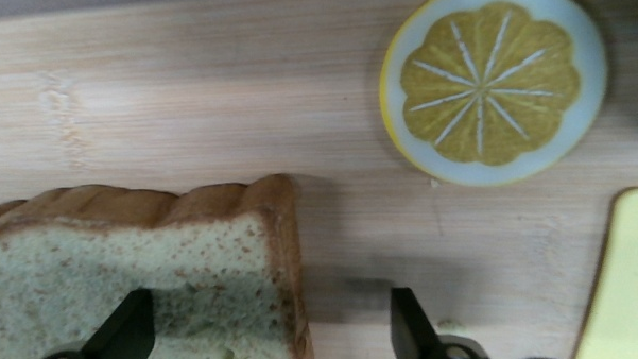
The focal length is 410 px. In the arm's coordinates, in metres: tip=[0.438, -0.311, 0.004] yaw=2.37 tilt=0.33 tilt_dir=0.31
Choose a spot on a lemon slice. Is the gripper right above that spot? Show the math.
Lemon slice: pixel (493, 79)
Going straight down, the gripper lands at: (273, 295)
Error right in the image ≈ 0.066 m
Error up in the image ≈ 0.092 m
Image right, in the arm's axes = (cos(yaw), sin(yaw)) = (cos(2.37), sin(2.37)) = (-0.717, 0.697)
Image up, in the arm's axes = (-sin(yaw), cos(yaw)) = (-0.697, -0.717)
Move = error right × image right + error up × image up = 0.066 × (-0.717, 0.697) + 0.092 × (-0.697, -0.717) = (-0.111, -0.020) m
Target = tip + move = (0.438, -0.311) + (-0.111, -0.020) = (0.327, -0.331) m
Distance to move = √((-0.111)² + (-0.020)²) = 0.113 m
Lined up (within 0.02 m)? 0.113 ≥ 0.02, so no
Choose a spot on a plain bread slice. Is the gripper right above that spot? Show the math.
Plain bread slice: pixel (170, 314)
Going straight down, the gripper lands at: (273, 295)
Error right in the image ≈ -0.032 m
Error up in the image ≈ 0.008 m, after correcting for the viewing angle (in raw pixels, the point is below the landing spot)
Image right, in the arm's axes = (cos(yaw), sin(yaw)) = (cos(2.37), sin(2.37)) = (-0.717, 0.697)
Image up, in the arm's axes = (-sin(yaw), cos(yaw)) = (-0.697, -0.717)
Move = error right × image right + error up × image up = -0.032 × (-0.717, 0.697) + 0.008 × (-0.697, -0.717) = (0.017, -0.028) m
Target = tip + move = (0.438, -0.311) + (0.017, -0.028) = (0.455, -0.339) m
Distance to move = √(0.017² + (-0.028)²) = 0.033 m
Lined up (within 0.02 m)? 0.033 ≥ 0.02, so no
